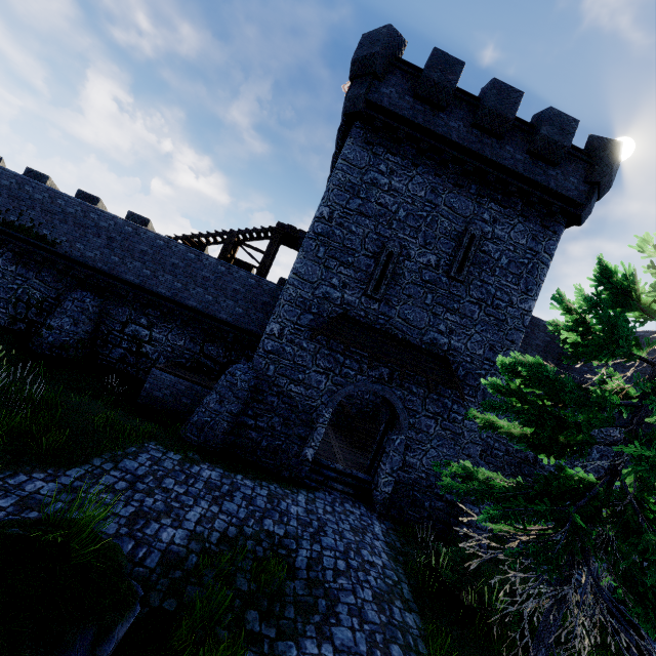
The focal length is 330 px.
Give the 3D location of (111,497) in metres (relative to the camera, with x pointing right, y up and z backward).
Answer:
(-4.67, -3.65, -7.07)

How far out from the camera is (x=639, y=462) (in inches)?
168

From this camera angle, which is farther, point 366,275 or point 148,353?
point 148,353

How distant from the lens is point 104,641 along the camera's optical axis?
10.9ft

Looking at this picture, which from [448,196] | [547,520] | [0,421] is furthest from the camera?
[448,196]

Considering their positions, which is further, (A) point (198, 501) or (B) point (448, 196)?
(B) point (448, 196)

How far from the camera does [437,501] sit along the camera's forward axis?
12.9 m

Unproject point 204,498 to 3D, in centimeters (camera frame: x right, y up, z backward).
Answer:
(-316, -437, -840)

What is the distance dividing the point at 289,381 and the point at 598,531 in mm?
9369

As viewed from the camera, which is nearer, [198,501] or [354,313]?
[198,501]

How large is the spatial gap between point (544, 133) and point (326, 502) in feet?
52.4

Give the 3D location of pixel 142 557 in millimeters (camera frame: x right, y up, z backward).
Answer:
(-3417, -4232, -6059)

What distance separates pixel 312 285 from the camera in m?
12.7

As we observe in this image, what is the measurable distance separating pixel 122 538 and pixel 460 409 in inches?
457

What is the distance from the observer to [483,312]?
13375 millimetres

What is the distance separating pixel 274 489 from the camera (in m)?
10.4

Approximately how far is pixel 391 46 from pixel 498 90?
444 cm

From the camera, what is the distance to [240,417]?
39.4ft

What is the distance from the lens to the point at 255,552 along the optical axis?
24.7ft

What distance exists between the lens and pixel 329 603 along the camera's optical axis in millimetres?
6773

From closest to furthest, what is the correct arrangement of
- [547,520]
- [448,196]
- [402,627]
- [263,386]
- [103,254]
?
[547,520], [402,627], [263,386], [448,196], [103,254]

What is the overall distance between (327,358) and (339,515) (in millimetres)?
5341

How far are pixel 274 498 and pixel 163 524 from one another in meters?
3.55
